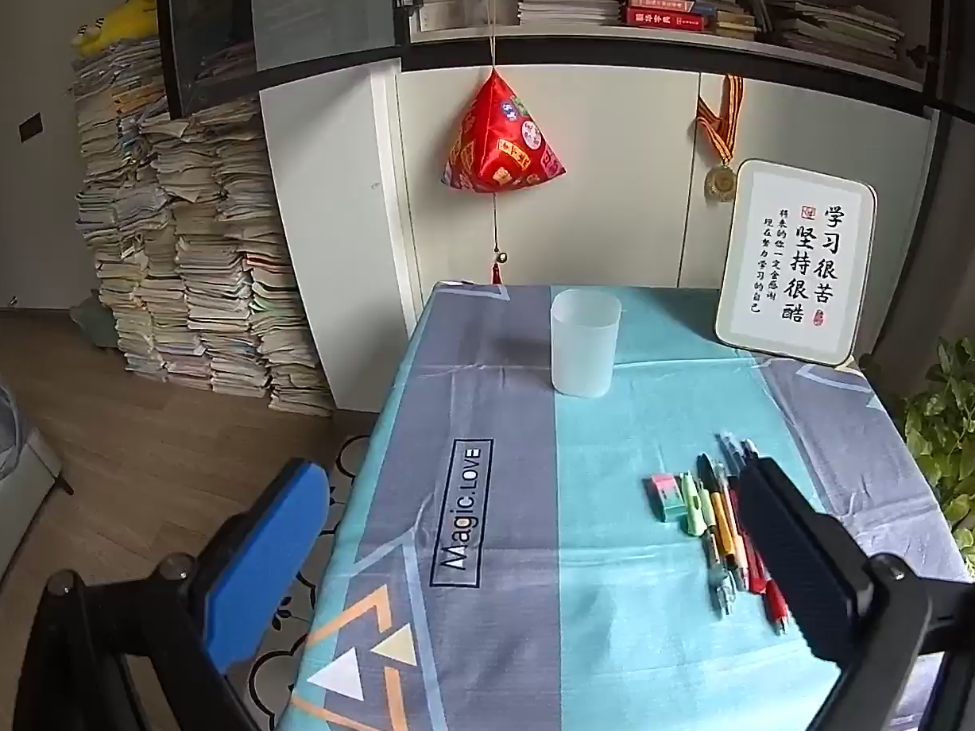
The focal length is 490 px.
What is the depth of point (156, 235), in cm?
101.1
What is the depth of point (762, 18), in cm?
78.8
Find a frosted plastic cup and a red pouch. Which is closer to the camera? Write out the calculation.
Frosted plastic cup: at (595, 365), depth ≈ 50.3 cm
Red pouch: at (502, 150), depth ≈ 68.7 cm
Comparison: 50.3 < 68.7
Answer: frosted plastic cup
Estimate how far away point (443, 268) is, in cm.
96.5
